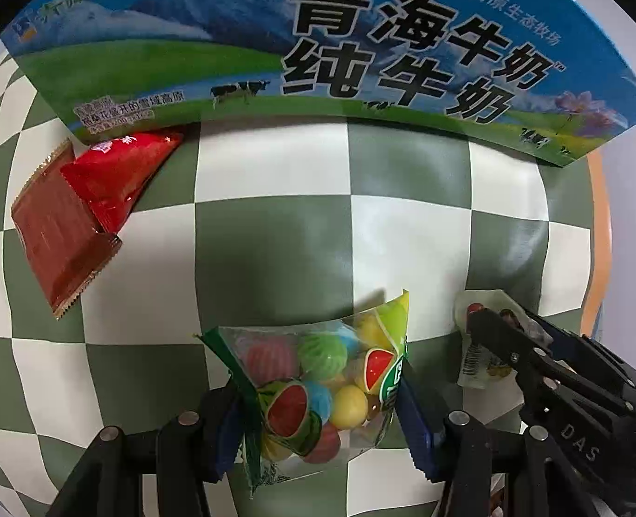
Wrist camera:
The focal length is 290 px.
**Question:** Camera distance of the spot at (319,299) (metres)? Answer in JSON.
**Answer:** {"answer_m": 0.133}

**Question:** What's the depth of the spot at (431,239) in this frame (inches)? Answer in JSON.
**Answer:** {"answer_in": 5.6}

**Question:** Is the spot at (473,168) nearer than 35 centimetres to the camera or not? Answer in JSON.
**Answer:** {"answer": true}

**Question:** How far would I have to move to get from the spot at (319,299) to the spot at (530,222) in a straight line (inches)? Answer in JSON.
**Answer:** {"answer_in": 6.1}

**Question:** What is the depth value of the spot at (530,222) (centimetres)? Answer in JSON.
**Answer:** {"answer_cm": 15.6}

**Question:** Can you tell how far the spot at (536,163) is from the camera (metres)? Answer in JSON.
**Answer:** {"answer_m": 0.160}

